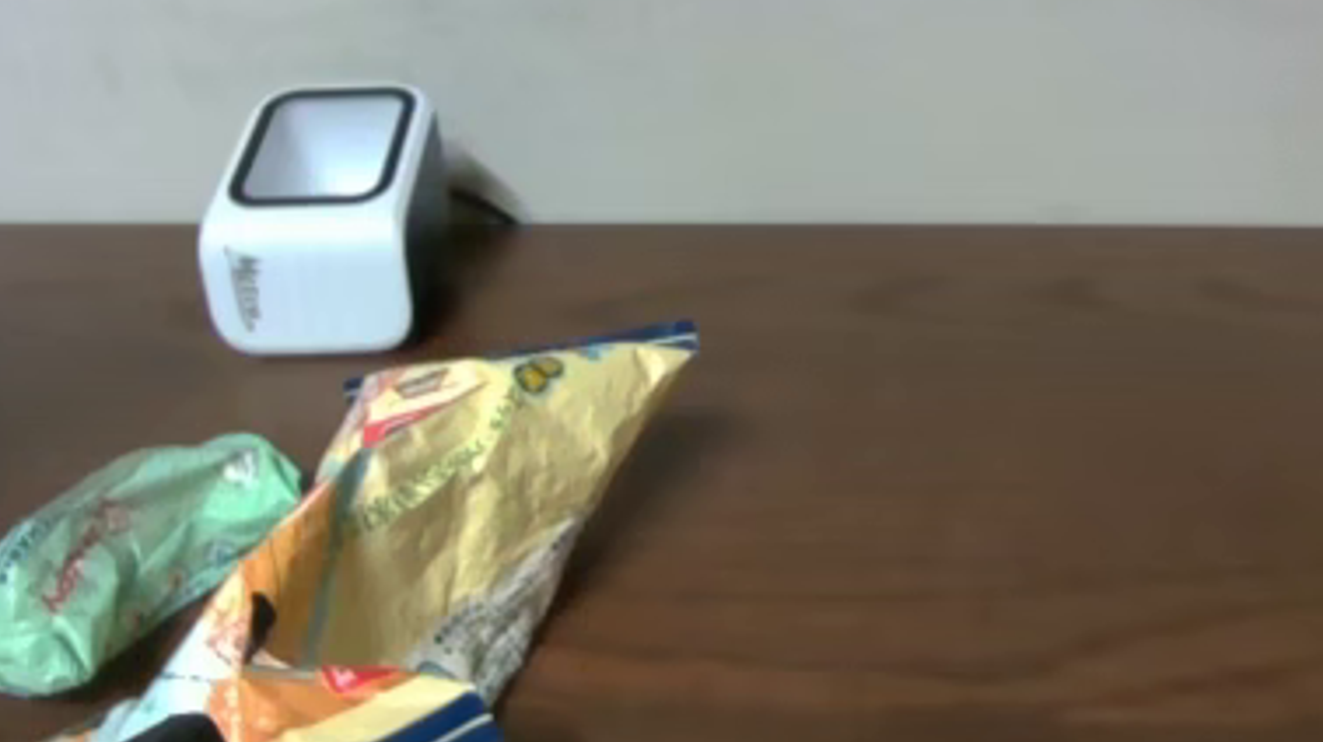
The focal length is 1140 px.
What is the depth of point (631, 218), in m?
0.621
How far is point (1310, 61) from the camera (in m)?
0.556
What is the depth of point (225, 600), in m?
0.266
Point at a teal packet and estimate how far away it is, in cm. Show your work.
Location: (138, 540)
Edges: (43, 510), (138, 635)
Size in the image = √((138 - 43)² + (635 - 510)²) = 157 px
Actual size ≈ 4.7 cm
Depth = focal length × actual size / size in the image = 1140 × 4.7 / 157 = 34.1 cm
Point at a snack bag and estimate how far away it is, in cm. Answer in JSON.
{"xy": [334, 684], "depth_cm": 25.6}
